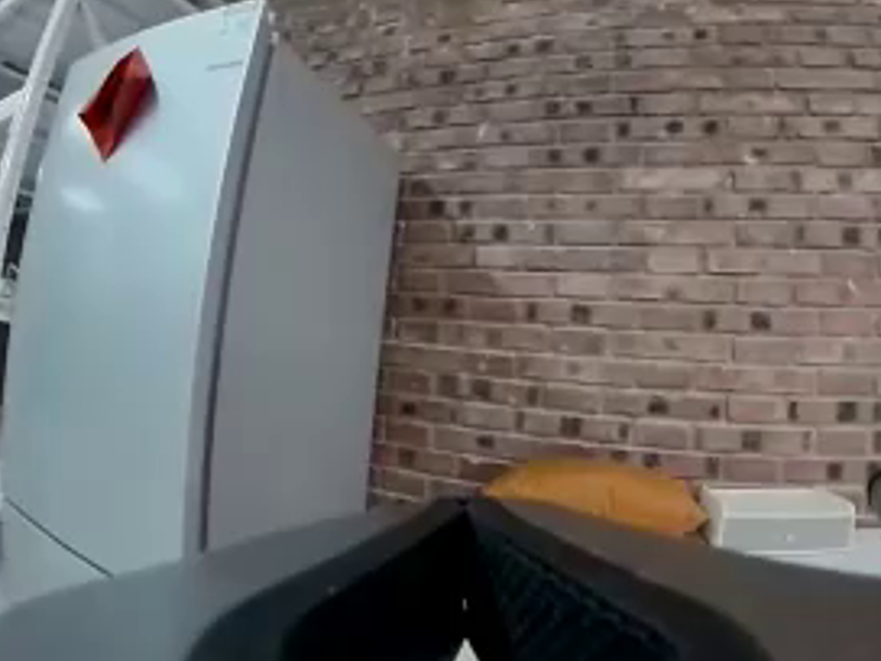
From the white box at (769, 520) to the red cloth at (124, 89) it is 48.1 inches.
